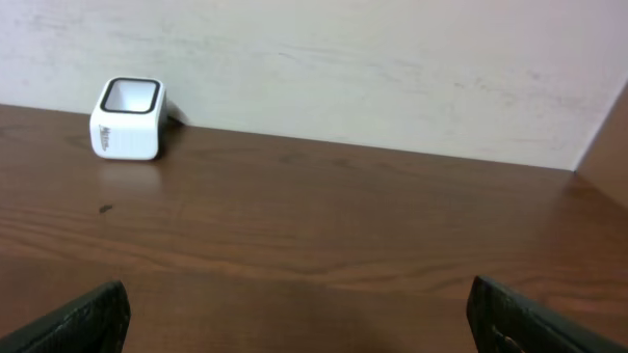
- the small white box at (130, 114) L-R distance from jaws: 22.2 cm to the left
- forward gap from the jaw tips along the tool axis to the small white box: 38.0 cm
